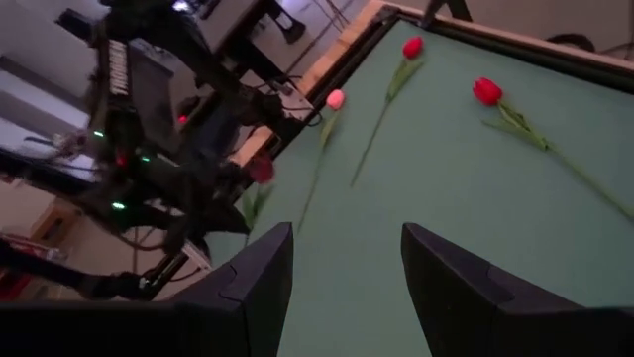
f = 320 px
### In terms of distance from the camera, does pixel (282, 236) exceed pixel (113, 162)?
no

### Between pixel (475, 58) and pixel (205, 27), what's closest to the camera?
Closer: pixel (475, 58)

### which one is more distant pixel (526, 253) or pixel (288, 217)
Pixel (288, 217) sits farther back.

